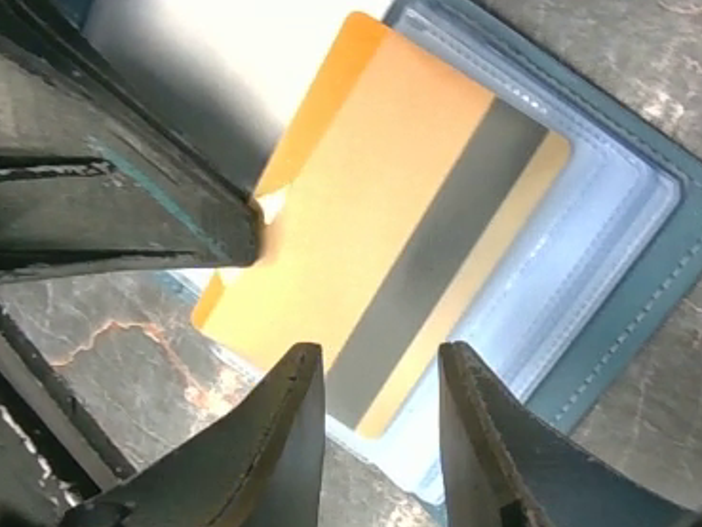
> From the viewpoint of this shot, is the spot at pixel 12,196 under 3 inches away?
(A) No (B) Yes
A
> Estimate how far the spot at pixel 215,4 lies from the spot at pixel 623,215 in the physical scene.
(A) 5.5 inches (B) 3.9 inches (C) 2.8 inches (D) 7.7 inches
B
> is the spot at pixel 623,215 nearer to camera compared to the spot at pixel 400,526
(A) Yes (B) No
A
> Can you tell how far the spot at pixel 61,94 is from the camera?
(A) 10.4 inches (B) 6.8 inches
B
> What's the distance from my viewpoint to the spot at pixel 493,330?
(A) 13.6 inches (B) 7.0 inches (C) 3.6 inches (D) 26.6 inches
B
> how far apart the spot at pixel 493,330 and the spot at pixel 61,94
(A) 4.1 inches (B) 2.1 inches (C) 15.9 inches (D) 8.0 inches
A
